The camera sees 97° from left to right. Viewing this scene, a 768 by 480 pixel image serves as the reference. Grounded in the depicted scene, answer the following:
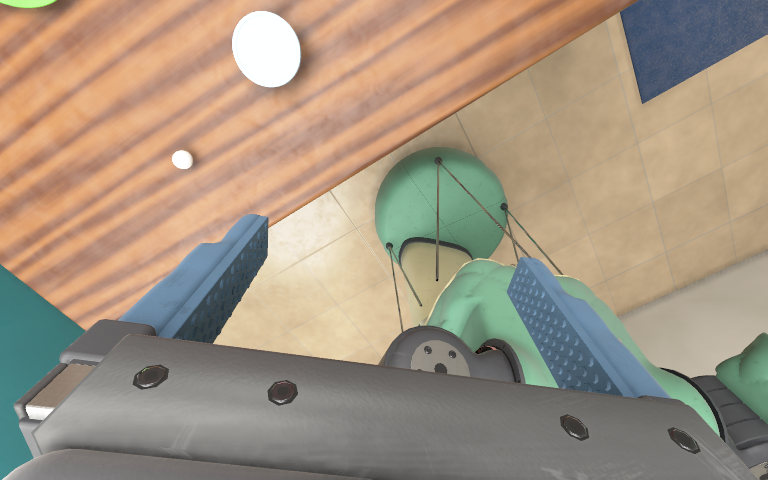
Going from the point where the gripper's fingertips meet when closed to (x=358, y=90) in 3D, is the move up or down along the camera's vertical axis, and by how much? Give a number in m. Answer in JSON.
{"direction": "up", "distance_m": 0.276}

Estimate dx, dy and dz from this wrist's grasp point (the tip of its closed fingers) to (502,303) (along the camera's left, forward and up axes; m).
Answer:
(-0.192, 0.413, -0.098)

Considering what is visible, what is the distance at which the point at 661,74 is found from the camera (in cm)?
130.6

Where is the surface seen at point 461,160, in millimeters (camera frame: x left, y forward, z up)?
(-279, 1229, 286)

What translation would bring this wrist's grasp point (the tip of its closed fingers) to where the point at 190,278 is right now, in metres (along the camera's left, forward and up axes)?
(0.060, -0.055, -0.004)

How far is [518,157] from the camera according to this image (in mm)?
1426

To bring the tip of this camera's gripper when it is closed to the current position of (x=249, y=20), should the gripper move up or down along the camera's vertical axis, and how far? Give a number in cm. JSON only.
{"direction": "up", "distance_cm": 33.9}

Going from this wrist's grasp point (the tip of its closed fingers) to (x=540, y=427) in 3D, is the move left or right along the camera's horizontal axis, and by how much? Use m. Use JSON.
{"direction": "right", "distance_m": 0.022}

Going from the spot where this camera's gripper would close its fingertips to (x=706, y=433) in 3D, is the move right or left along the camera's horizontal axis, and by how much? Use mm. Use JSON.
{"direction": "right", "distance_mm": 55}

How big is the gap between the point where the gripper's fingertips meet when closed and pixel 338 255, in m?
1.45

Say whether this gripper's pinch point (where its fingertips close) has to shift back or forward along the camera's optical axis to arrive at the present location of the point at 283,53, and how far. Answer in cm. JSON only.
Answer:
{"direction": "forward", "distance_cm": 38.5}

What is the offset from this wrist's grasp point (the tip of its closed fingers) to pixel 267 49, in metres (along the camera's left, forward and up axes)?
(0.187, 0.381, 0.305)

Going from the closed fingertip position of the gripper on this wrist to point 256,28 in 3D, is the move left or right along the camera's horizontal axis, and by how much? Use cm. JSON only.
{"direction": "left", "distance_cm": 19.9}

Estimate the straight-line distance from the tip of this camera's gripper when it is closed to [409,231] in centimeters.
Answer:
115.9

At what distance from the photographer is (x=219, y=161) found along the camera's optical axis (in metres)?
0.66

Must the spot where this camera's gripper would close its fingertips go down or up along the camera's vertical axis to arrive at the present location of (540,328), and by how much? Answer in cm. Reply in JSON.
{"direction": "down", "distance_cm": 2.6}

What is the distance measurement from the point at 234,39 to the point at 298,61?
99 mm

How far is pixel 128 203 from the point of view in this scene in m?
0.68

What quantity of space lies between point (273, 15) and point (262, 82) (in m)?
0.10

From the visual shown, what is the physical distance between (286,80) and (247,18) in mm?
97
